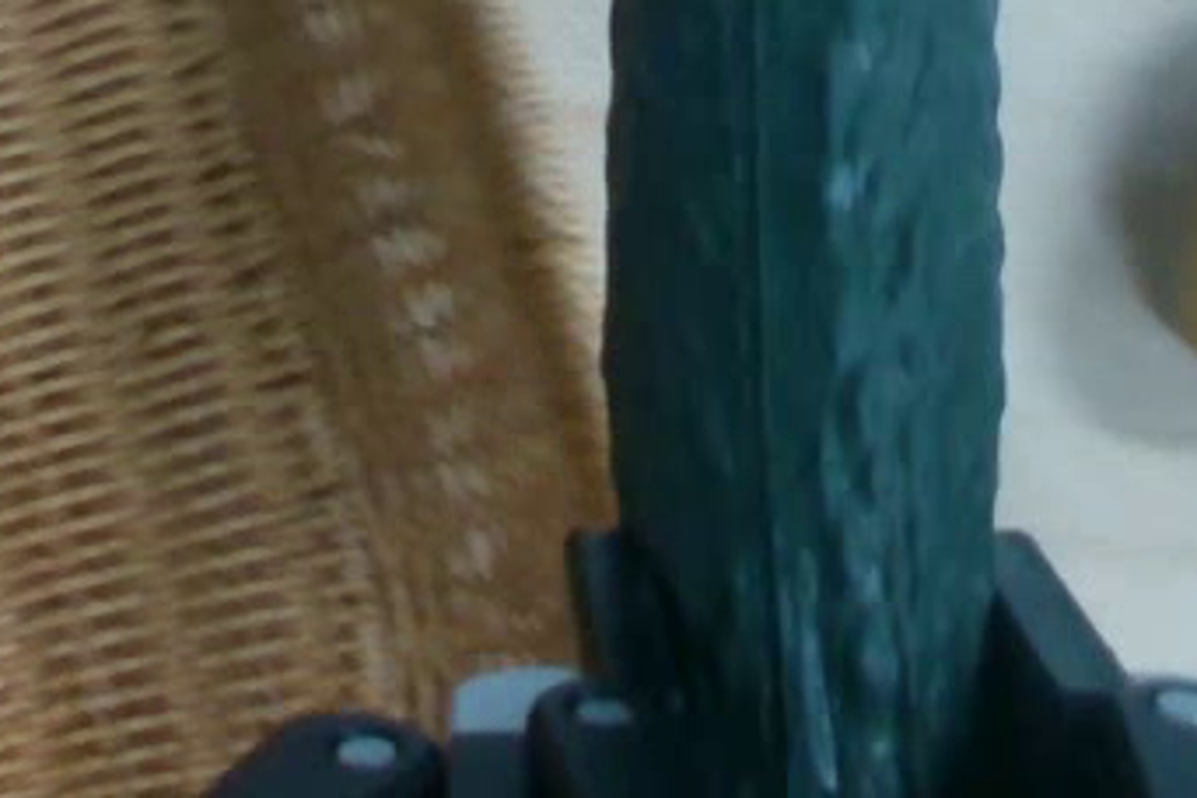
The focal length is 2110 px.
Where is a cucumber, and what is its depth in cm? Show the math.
Position in the image: (803, 201)
Opposite edges: (607, 173), (999, 173)
Size in pixels = 999 - 607 = 392 px
Real size ~ 3.0 cm
Depth = focal length * real size / size in pixels = 2110 * 3.0 / 392 = 16.1 cm
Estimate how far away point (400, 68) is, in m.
0.362
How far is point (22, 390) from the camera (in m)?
0.388
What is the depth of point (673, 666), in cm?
15.5
